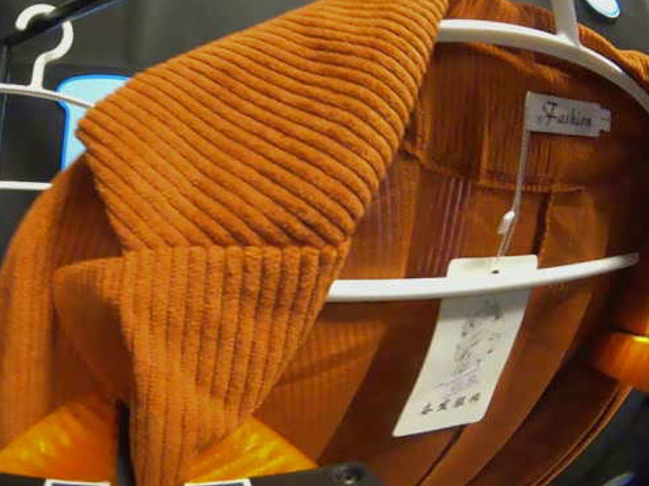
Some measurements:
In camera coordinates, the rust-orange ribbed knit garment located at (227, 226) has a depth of 8 centimetres.
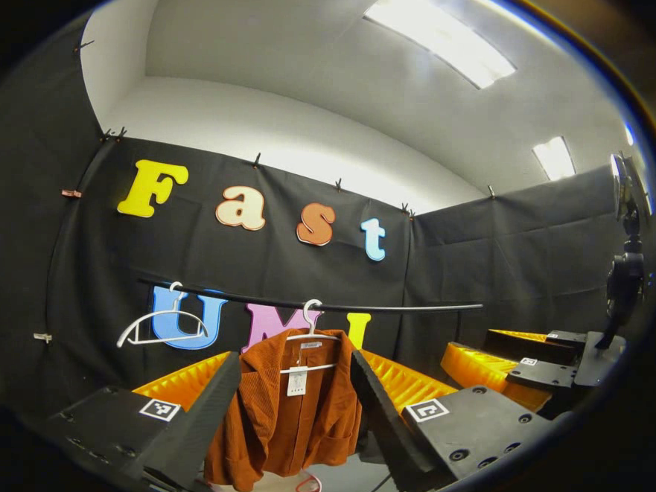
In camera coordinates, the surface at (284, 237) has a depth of 111 centimetres.
